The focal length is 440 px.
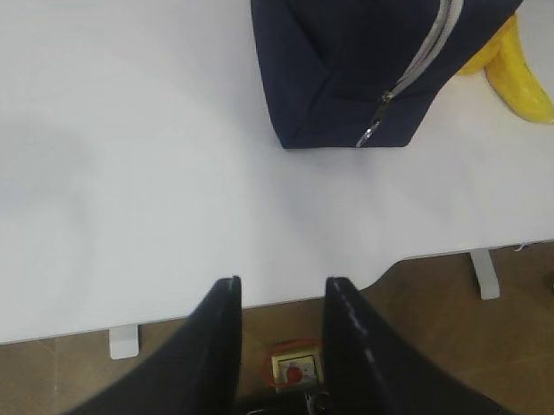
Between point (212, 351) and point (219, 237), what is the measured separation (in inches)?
12.91

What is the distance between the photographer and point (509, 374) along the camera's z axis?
1133mm

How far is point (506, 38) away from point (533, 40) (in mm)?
85

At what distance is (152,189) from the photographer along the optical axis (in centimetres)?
41.0

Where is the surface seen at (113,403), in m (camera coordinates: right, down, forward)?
(-0.024, 0.028, 0.065)

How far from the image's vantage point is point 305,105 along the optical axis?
0.378 m

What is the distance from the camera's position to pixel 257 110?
46.0 centimetres

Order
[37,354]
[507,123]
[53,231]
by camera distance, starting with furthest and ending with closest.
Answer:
[37,354]
[507,123]
[53,231]

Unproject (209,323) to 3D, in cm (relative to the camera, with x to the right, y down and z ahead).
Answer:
(-1.4, 2.4, 9.1)

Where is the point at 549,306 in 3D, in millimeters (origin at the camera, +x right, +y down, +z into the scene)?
(738, 269, 1213)

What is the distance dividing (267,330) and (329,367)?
38.04 inches

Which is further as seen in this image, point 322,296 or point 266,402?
point 266,402

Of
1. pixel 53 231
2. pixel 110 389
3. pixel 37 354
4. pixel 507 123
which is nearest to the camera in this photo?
pixel 110 389

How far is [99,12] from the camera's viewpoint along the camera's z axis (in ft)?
1.519

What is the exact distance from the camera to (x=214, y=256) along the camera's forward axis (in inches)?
15.76

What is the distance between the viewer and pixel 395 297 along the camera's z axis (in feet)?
3.729

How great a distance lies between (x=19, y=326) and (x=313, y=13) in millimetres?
330

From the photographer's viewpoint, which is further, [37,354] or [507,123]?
[37,354]

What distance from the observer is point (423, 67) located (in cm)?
32.9

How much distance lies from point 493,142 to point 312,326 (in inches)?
27.03

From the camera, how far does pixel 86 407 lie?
6.4cm

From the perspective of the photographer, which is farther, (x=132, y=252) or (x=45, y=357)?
(x=45, y=357)

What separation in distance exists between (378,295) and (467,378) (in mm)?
290
